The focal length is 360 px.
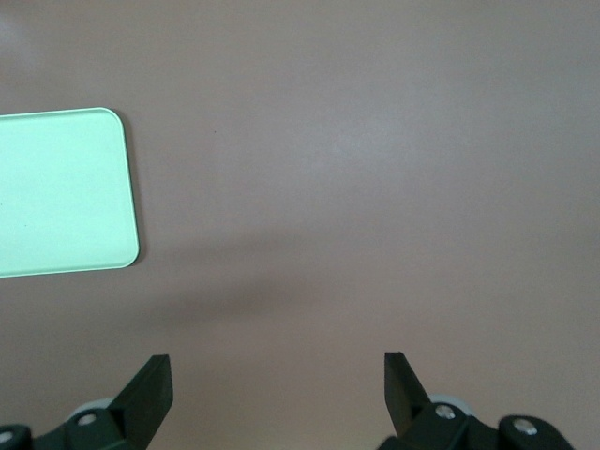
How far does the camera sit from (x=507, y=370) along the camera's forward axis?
64.5 centimetres

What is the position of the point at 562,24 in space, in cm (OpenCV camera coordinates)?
(41.8, -32.4, 57.8)

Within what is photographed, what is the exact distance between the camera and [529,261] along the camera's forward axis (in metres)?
0.62

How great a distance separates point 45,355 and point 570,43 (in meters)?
1.04

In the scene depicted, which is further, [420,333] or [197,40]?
[420,333]

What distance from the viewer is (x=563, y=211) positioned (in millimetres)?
612

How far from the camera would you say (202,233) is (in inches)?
24.25

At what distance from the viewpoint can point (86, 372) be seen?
0.64 m

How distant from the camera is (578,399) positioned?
0.65 m

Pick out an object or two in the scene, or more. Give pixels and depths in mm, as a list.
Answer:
- pale green rectangular tray (63, 193): 604 mm

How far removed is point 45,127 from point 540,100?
81.6 cm

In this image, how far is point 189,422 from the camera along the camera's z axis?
2.150 ft

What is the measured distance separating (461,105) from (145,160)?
0.53m

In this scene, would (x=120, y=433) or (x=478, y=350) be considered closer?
(x=120, y=433)

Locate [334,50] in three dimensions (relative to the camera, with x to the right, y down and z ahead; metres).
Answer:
(0.051, -0.285, 0.582)

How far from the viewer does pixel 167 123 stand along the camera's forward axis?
0.59 meters

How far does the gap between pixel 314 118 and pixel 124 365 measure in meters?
0.55
